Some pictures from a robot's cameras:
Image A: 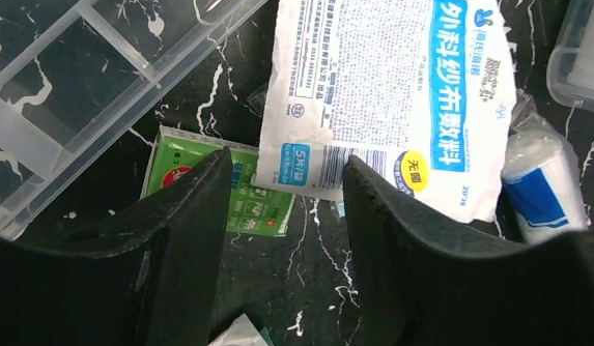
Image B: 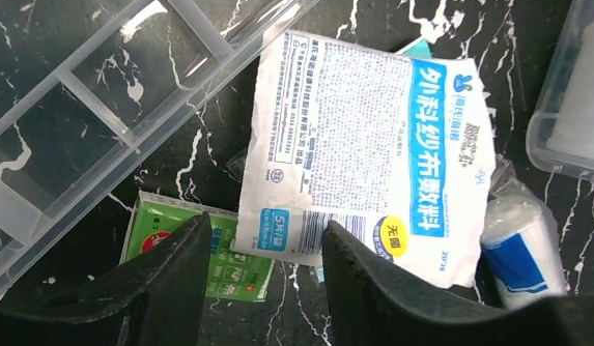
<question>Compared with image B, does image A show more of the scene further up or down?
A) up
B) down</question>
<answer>B</answer>
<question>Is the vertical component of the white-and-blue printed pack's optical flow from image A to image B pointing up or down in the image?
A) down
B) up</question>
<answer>A</answer>
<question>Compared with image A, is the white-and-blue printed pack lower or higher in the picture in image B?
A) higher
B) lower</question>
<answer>B</answer>
